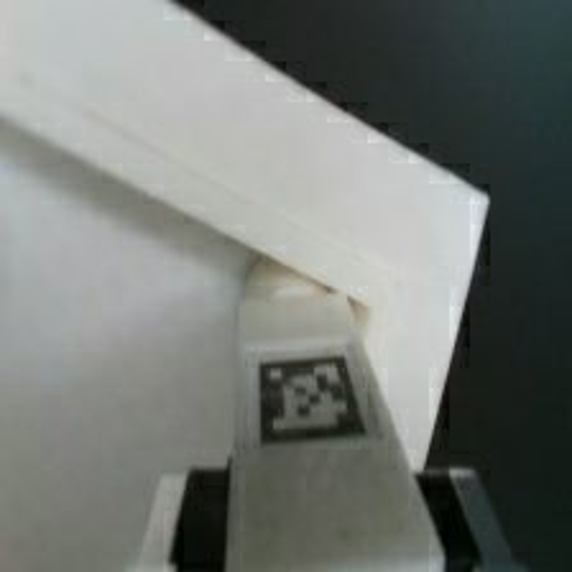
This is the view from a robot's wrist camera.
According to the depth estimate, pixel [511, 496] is 169 mm from the camera.
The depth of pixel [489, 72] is 137 mm.
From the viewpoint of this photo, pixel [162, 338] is 141 mm away.
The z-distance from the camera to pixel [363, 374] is 82 mm.
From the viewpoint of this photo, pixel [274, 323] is 96 mm away.
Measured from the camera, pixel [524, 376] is 159 mm away.
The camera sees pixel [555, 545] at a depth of 175 mm.
